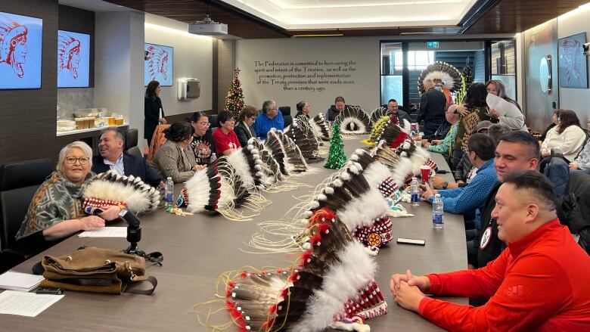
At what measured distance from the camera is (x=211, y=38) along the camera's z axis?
12.7m

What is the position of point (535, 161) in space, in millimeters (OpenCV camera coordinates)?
(1294, -24, 2811)

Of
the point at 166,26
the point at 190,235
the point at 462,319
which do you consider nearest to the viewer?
the point at 462,319

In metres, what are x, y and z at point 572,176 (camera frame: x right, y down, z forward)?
(1.71, 0.07, 3.21)

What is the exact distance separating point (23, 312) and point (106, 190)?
1326 millimetres

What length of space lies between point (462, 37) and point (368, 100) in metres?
2.59

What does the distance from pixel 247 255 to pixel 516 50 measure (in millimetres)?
11123

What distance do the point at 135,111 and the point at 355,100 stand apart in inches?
239

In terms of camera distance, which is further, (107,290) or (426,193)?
(426,193)

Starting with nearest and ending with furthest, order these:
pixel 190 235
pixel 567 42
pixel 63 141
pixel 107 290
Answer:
pixel 107 290
pixel 190 235
pixel 63 141
pixel 567 42

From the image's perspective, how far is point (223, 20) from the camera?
8.92 metres

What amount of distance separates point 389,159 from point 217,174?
145 centimetres

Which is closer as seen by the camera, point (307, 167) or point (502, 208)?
point (502, 208)

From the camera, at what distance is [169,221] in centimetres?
307

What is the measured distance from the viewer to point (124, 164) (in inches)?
162

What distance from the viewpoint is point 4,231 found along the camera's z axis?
3188 mm

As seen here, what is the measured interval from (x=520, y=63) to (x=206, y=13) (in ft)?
24.3

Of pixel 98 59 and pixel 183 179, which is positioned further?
pixel 98 59

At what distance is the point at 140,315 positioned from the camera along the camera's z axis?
176cm

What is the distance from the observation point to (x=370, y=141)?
6844 millimetres

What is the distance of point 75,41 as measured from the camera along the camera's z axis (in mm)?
7688

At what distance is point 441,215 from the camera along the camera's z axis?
9.45ft

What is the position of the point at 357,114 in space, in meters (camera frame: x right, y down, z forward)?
(1.04, -0.85, 8.69)
